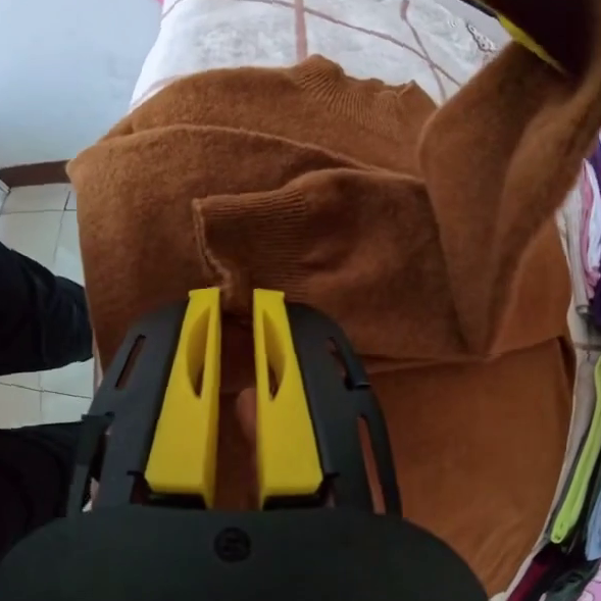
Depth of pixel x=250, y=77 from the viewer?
Roughly 0.228 meters.
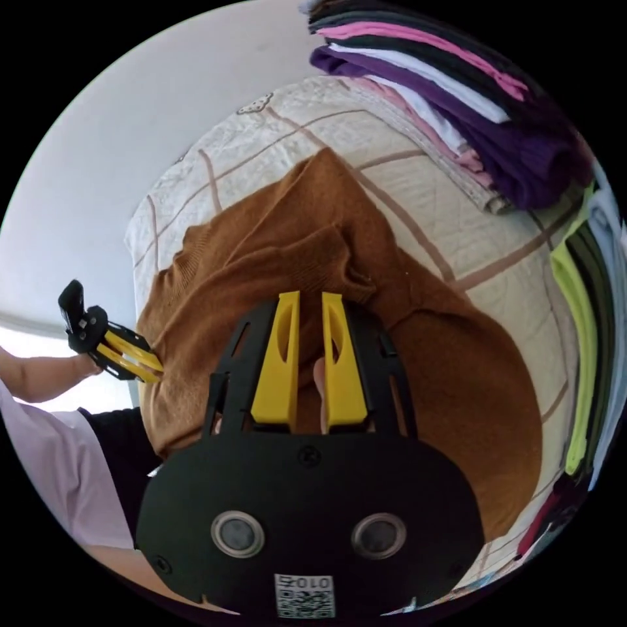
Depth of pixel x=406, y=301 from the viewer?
Roughly 0.142 meters.
